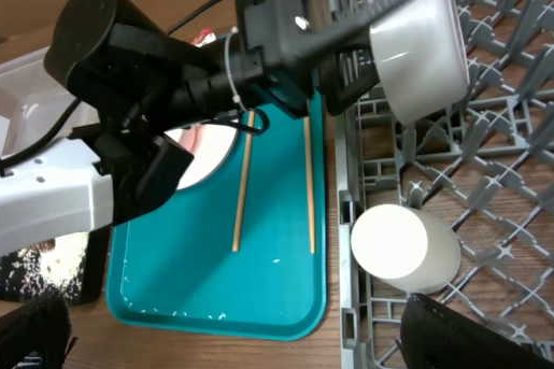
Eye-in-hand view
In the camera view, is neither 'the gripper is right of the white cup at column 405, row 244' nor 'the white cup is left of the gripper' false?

no

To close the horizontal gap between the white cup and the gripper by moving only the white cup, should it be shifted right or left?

left

